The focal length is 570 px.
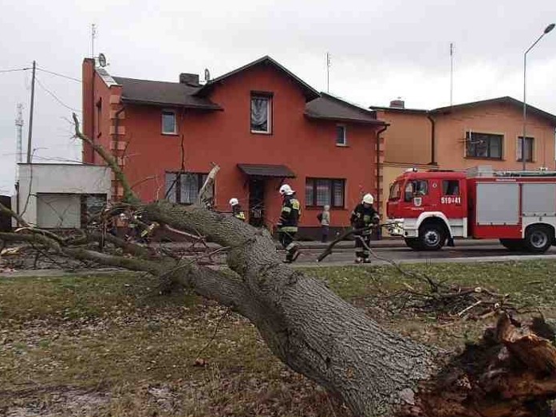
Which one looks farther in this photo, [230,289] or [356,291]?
[356,291]

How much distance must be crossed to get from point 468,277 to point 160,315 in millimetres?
5793

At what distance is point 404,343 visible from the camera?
4061 mm

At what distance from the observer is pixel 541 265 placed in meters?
11.9

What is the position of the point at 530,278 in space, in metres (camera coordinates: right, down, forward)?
(4.69, 1.31, 10.83)

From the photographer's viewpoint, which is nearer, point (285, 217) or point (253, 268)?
point (253, 268)

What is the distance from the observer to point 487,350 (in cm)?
354

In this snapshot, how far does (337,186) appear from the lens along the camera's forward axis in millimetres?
23917

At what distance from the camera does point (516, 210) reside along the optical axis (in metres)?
18.0

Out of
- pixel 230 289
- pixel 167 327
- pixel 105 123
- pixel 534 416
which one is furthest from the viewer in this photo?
pixel 105 123

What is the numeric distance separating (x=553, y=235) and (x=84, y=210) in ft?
49.0

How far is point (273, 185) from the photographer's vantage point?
889 inches

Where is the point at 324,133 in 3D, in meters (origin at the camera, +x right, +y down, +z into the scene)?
(1.87, -3.04, 23.50)

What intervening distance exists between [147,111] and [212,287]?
52.8ft

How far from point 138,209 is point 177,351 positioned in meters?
2.74

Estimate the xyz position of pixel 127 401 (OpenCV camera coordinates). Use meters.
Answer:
(-1.24, 1.58, 4.62)

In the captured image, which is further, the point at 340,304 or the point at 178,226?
the point at 178,226

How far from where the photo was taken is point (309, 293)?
4777mm

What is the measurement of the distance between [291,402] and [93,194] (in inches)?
685

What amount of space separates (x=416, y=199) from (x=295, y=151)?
21.9ft

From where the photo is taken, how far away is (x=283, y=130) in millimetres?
22799

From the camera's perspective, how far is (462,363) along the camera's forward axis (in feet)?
11.8

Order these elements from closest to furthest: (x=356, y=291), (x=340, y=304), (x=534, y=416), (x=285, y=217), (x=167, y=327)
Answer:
(x=534, y=416) → (x=340, y=304) → (x=167, y=327) → (x=356, y=291) → (x=285, y=217)
